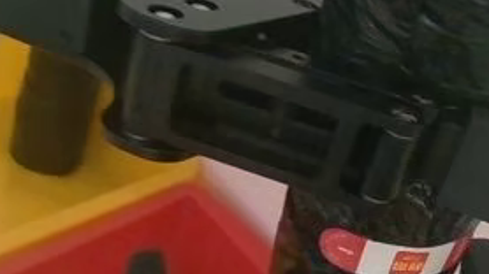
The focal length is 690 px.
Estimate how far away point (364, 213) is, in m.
0.133
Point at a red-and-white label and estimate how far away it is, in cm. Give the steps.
Pixel: (366, 259)
Opposite edges: (323, 252), (458, 260)
Apparent size = sqrt((458 - 323)^2 + (260 - 252)^2) = 135 px
Real size: about 2.8 cm
Depth = focal length * real size / apparent size = 690 * 2.8 / 135 = 14.3 cm
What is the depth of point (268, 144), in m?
0.118
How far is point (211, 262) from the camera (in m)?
0.392
